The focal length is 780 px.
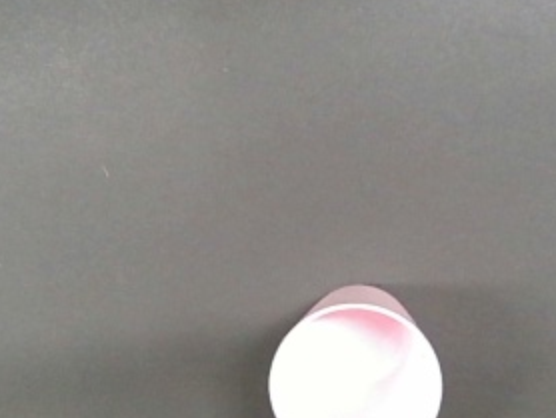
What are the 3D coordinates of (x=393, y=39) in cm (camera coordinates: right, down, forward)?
(5.7, -8.3, 39.3)

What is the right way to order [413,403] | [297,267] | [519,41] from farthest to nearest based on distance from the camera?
1. [297,267]
2. [519,41]
3. [413,403]

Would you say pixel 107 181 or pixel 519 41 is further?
pixel 107 181

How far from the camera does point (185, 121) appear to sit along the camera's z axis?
40.9 centimetres

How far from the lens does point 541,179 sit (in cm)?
39.2

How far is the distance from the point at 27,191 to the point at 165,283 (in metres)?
0.088

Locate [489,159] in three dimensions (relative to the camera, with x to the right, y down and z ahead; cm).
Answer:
(10.7, -2.5, 39.4)

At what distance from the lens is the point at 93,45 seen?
1.347ft

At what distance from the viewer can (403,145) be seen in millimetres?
398

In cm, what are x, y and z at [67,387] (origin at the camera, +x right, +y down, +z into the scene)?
(-11.9, 10.1, 43.3)

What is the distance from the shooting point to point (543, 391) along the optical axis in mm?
403

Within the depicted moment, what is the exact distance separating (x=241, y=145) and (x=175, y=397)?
0.472ft

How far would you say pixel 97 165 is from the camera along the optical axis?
0.417 metres

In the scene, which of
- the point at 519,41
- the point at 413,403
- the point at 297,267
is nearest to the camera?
the point at 413,403

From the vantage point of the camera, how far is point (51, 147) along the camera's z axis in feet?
1.374

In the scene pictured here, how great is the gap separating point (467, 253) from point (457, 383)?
2.82 inches

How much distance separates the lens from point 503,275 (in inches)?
15.71

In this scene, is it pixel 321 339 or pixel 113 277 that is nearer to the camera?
pixel 321 339

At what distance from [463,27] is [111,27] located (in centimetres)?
17.6

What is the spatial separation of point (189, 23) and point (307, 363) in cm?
18.1

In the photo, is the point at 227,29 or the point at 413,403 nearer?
the point at 413,403

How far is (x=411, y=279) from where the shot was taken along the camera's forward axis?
0.405 metres
